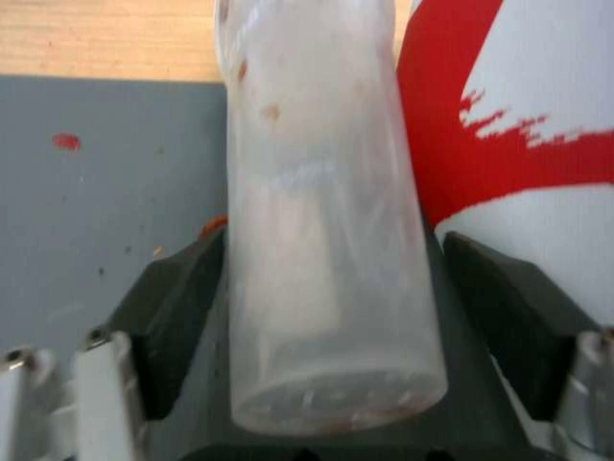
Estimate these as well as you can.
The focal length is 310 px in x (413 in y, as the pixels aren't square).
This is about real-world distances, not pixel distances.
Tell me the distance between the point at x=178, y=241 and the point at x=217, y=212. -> 0.9 in
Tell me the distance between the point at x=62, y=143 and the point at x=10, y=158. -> 1.0 in
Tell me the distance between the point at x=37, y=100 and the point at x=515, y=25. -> 10.9 in
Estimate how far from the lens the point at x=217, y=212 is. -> 6.5 in
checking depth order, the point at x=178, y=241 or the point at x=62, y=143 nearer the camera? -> the point at x=178, y=241
